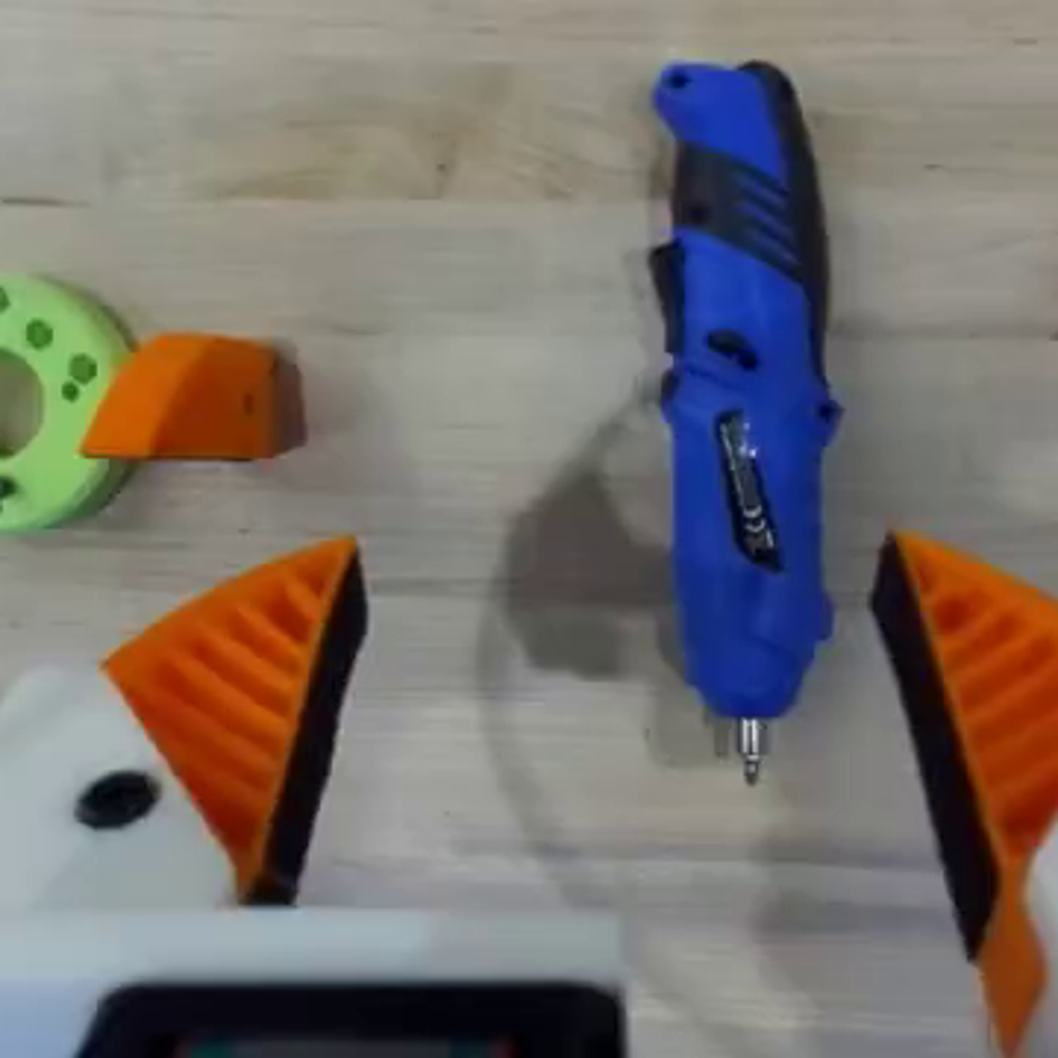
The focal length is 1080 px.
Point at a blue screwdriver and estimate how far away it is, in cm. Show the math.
Pixel: (745, 383)
Edges: (726, 66), (771, 719)
Size in the image = √((771 - 726)² + (719 - 66)²) = 655 px
Real size ≈ 19.9 cm
Distance = focal length · real size / size in the image = 1080 · 19.9 / 655 = 32.8 cm
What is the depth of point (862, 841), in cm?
36.8
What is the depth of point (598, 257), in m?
0.36
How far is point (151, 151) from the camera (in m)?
0.37
